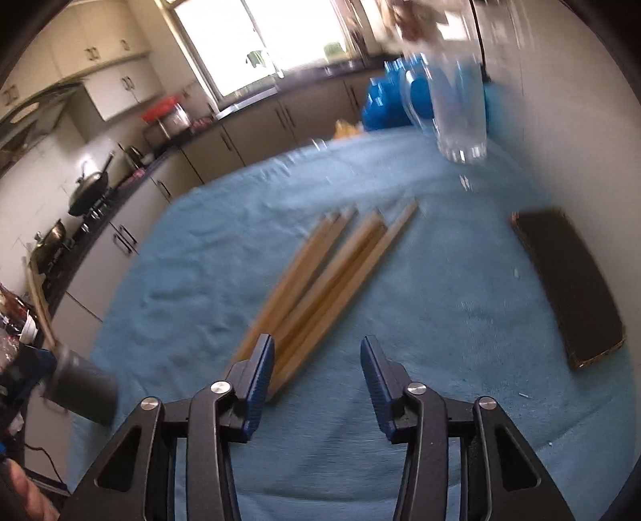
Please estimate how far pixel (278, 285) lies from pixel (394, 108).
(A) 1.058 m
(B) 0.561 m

(B) 0.561 m

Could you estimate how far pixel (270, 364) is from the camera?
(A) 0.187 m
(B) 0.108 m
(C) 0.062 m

(B) 0.108 m

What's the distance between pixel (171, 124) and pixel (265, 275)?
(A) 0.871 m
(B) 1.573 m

(B) 1.573 m

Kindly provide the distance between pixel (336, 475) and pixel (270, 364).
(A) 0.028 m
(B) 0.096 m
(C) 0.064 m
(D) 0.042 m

(B) 0.096 m

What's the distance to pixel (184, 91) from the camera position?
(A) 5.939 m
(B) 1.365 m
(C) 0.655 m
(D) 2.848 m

(B) 1.365 m

